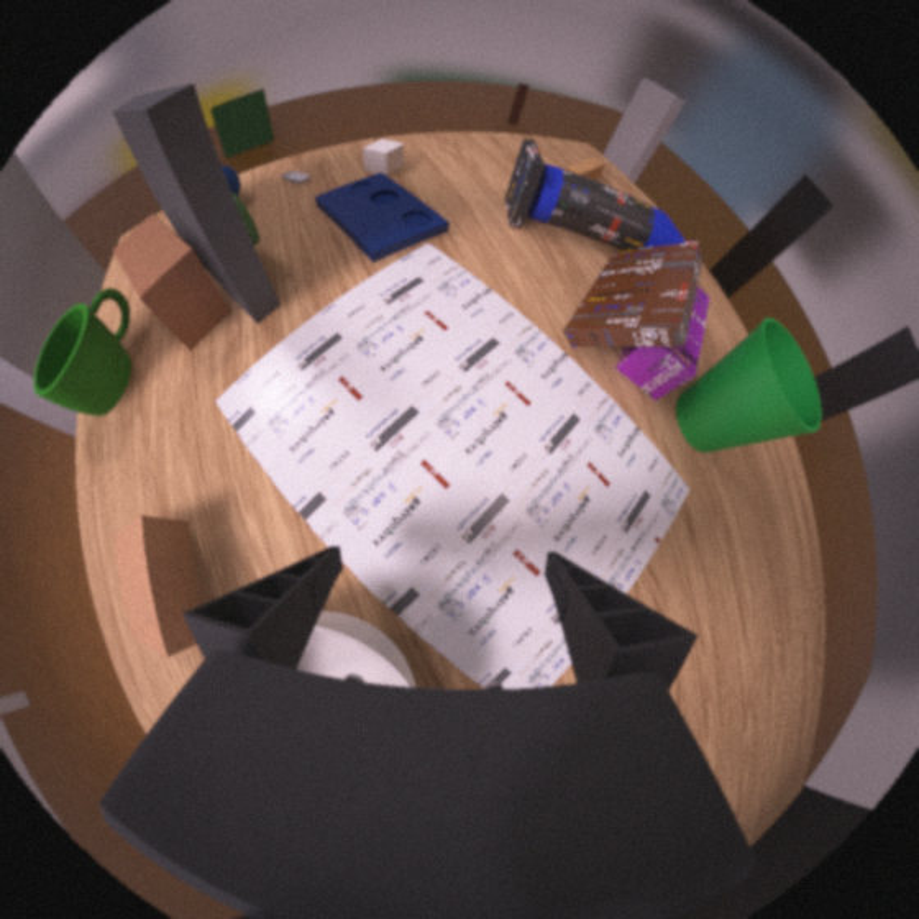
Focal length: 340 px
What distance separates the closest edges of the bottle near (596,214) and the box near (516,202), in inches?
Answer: 0.3
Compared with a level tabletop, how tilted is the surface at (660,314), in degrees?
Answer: 52
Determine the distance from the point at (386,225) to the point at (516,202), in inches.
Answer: 4.6
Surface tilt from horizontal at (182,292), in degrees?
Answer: 90
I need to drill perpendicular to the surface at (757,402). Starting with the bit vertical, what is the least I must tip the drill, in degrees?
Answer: 83
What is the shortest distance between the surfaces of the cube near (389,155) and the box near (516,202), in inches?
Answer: 4.9
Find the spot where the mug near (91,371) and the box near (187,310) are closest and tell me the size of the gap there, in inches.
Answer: 0.6
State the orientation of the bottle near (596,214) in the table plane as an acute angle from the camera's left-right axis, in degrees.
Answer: 8
